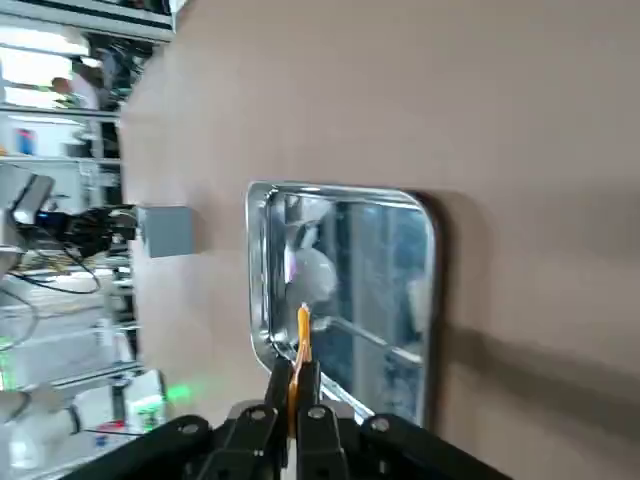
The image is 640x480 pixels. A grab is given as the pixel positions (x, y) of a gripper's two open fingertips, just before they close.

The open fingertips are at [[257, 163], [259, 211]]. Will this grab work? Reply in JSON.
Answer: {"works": false, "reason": "slips"}

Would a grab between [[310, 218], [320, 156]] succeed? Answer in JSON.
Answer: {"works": true}

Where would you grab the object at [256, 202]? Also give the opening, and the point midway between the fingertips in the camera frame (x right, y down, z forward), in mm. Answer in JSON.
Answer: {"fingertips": [[302, 156], [303, 216]], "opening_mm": 54, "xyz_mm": [-17, -50, 354]}

